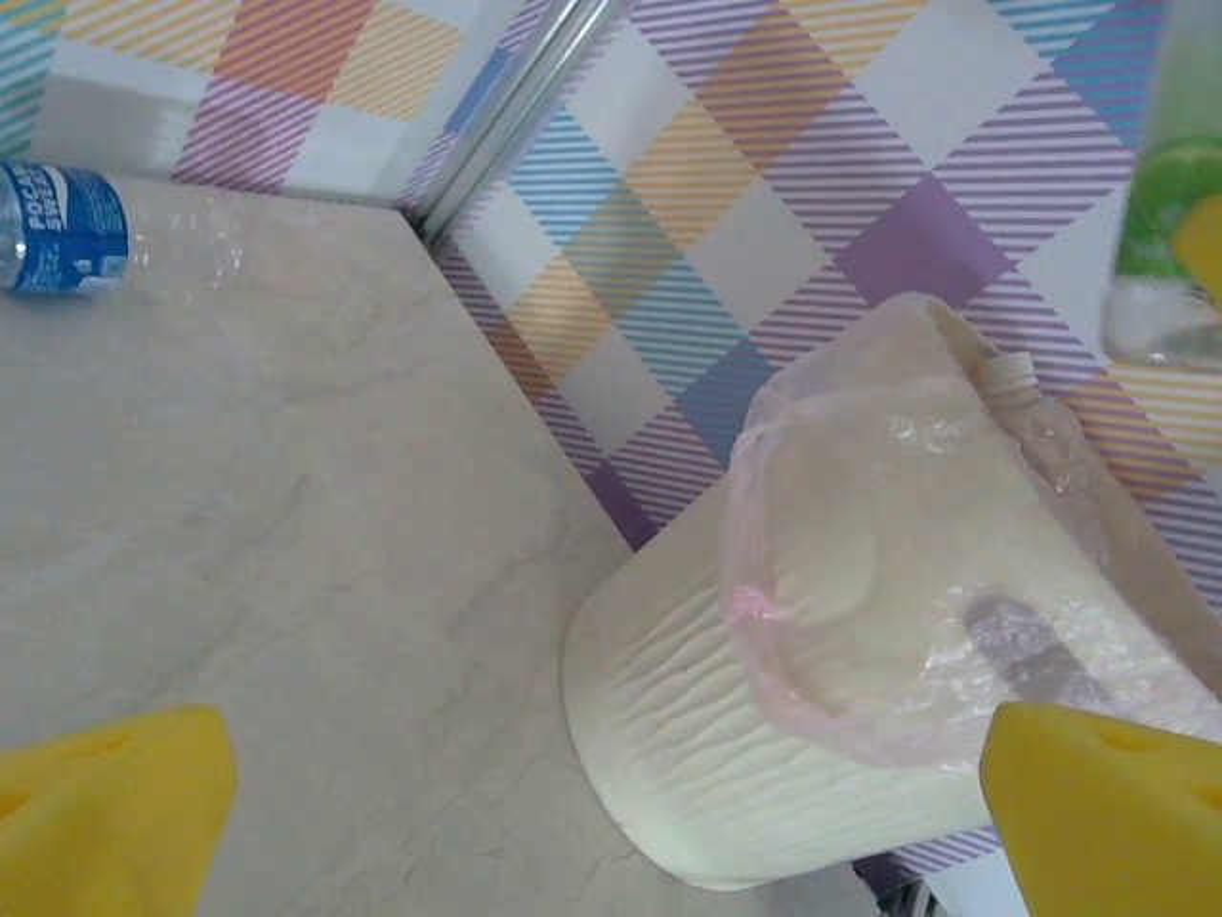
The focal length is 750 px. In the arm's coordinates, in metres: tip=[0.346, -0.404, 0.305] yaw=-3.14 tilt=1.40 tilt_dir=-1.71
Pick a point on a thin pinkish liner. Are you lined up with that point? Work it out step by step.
Thin pinkish liner: at (764, 612)
Where the gripper would land if lowered vertically: below the image
Offset right in the image ≈ 0.173 m
Offset up in the image ≈ 0.174 m
Image right, in the arm's axes = (cos(yaw), sin(yaw)) = (cos(-3.14), sin(-3.14)) = (-1.000, -0.002)
Image up, in the arm's axes = (-sin(yaw), cos(yaw)) = (0.002, -1.000)
Move = offset right · image right + offset up · image up = 0.173 · (-1.000, -0.002) + 0.174 · (0.002, -1.000) = (-0.173, -0.174) m
New position = tip + move = (0.346, -0.404) + (-0.173, -0.174) = (0.173, -0.578) m
Distance to move = √((-0.173)² + (-0.174)²) = 0.245 m
Lined up (within 0.02 m)? 0.245 ≥ 0.02, so no
